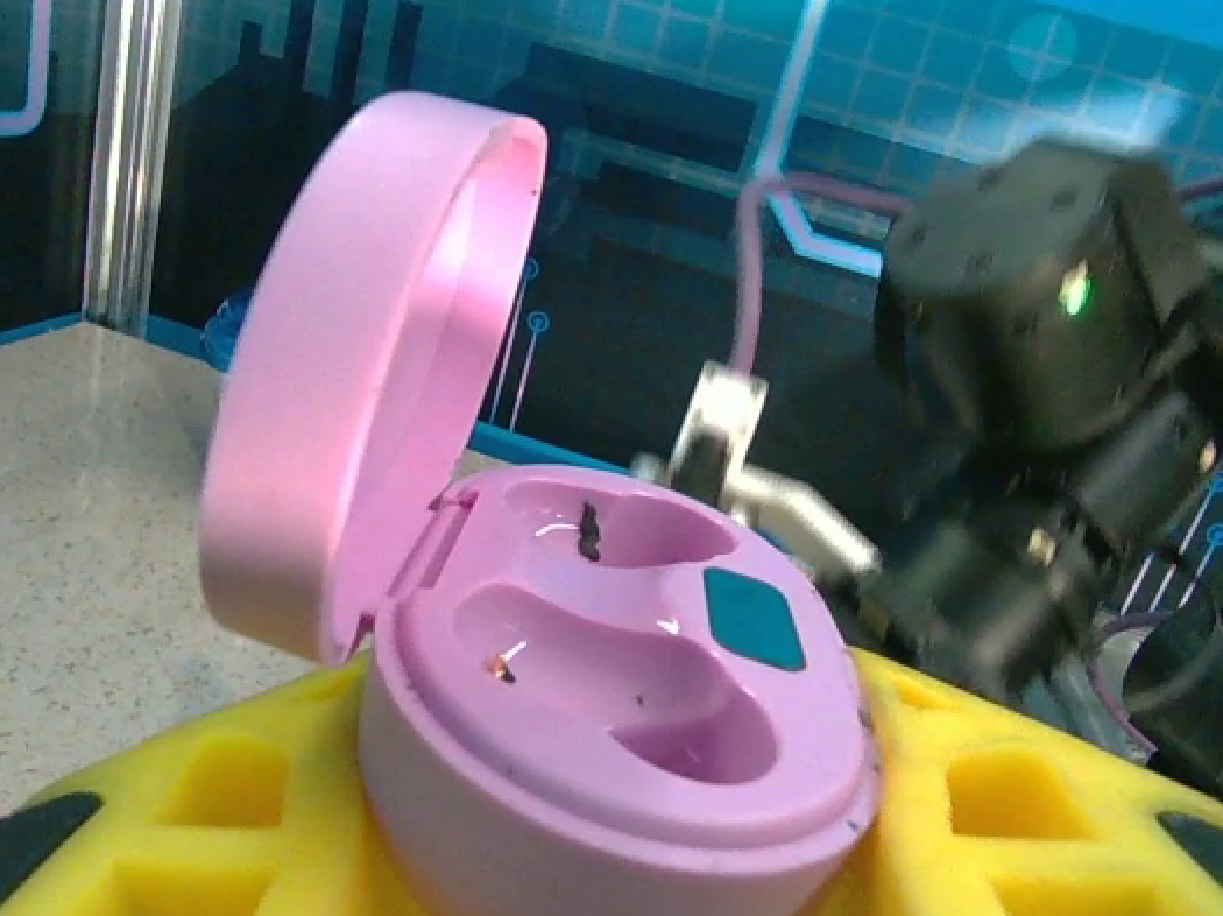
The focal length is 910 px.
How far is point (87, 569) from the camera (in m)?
0.44
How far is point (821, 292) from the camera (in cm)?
67.9
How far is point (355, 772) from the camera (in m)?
0.06
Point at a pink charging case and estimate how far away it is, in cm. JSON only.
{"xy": [613, 744], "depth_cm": 5.6}
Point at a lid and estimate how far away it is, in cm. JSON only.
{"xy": [380, 308], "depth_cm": 5.9}
